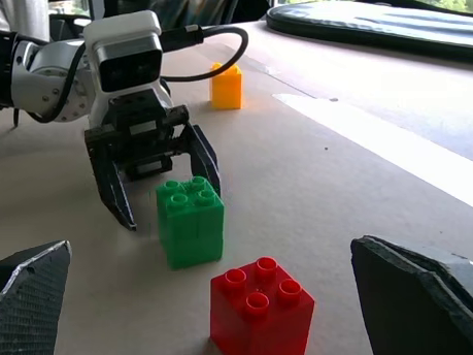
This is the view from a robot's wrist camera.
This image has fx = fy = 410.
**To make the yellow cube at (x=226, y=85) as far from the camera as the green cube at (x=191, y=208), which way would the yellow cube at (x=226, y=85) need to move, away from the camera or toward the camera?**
toward the camera

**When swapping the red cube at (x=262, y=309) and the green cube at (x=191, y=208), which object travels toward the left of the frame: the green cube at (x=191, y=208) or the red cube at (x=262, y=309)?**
the red cube

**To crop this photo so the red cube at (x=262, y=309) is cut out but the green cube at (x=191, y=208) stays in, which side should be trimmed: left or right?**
right

